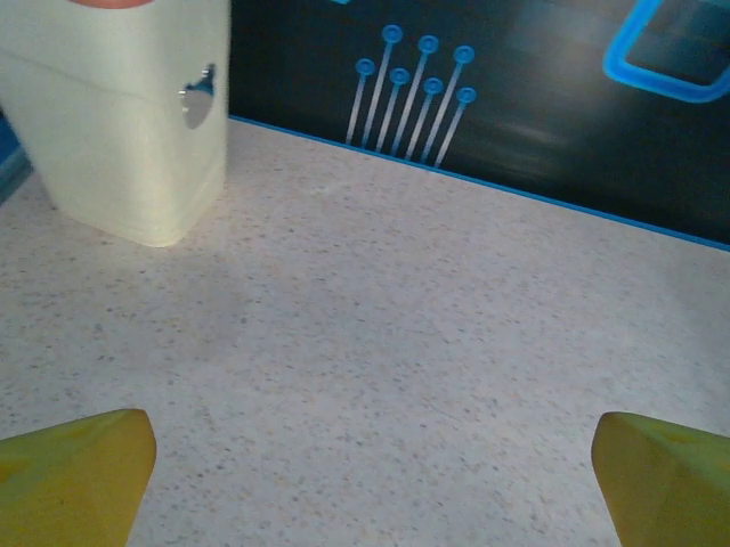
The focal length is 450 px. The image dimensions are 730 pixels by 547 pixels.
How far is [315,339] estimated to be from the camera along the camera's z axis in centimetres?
35.5

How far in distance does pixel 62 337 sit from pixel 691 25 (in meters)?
0.581

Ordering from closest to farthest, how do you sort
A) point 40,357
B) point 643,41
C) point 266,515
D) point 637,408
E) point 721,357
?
point 266,515, point 40,357, point 637,408, point 643,41, point 721,357

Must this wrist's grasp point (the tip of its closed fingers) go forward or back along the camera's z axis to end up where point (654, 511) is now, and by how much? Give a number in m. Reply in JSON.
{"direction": "back", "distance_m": 0.019}

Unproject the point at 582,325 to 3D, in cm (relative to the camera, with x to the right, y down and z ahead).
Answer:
(20.9, 5.0, 42.5)

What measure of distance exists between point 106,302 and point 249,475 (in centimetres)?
17.1

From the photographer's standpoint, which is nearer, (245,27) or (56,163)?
(56,163)

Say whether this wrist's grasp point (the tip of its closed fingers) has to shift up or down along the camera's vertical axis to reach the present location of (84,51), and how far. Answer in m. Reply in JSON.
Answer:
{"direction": "up", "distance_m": 0.150}

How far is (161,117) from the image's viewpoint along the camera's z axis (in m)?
0.281

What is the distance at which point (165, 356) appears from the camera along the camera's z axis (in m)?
0.321

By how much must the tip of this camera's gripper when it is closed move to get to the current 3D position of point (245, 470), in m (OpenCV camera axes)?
(-0.079, 0.094, 0.195)

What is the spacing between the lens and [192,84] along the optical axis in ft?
0.973

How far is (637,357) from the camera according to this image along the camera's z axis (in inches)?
16.39

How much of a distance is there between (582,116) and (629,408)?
0.982ft

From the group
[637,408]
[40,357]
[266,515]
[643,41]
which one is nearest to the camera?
[266,515]

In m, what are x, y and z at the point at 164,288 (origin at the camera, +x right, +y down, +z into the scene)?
(-0.160, 0.013, 0.353)

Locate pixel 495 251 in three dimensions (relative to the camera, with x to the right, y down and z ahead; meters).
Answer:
(0.135, -0.022, 0.460)

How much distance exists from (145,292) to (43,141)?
0.408ft

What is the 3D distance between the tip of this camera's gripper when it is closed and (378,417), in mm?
246

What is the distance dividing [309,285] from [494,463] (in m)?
0.202

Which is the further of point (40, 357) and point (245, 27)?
point (245, 27)

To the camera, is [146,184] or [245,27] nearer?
[146,184]

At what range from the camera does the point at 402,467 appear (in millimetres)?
310

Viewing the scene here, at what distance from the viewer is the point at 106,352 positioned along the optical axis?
31.3 centimetres

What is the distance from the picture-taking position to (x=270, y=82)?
0.485m

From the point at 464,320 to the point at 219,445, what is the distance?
0.739 feet

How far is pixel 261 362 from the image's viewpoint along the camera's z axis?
33.4cm
